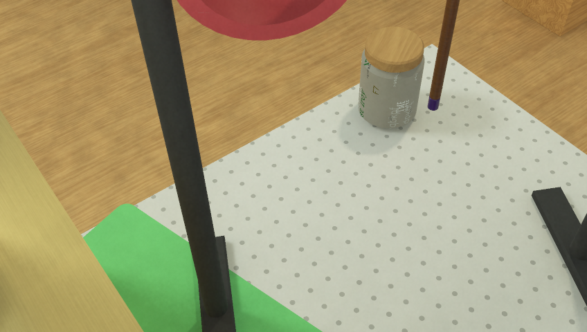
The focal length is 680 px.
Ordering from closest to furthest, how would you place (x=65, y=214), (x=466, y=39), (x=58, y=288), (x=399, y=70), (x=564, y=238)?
(x=58, y=288) < (x=65, y=214) < (x=564, y=238) < (x=399, y=70) < (x=466, y=39)

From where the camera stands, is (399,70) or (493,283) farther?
(399,70)

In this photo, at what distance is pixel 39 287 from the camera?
372mm

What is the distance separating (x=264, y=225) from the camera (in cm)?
70.0

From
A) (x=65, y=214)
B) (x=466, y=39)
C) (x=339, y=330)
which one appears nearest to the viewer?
(x=65, y=214)

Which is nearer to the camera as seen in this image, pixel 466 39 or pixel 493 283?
pixel 493 283

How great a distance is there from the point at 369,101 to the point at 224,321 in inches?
11.71

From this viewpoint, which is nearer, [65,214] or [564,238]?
[65,214]

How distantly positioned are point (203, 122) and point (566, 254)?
113.2 cm

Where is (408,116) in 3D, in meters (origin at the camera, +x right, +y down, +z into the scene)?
(0.131, -0.056, 0.775)

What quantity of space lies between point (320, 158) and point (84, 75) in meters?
1.201

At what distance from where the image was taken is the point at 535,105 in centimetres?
168.0

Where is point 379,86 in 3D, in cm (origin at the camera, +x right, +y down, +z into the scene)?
(9.3, -8.6, 73.6)

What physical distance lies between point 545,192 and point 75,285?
0.507 m

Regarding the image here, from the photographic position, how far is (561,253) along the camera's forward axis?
667 mm

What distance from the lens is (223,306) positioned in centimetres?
61.2

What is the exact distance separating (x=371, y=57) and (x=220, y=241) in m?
0.250

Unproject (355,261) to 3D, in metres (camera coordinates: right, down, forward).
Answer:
(0.061, 0.094, 0.670)

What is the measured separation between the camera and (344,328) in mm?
623

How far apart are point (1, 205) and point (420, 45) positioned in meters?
0.470

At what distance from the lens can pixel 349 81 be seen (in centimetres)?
175.0

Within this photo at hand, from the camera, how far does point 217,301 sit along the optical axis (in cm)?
59.8

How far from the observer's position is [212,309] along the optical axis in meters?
0.608
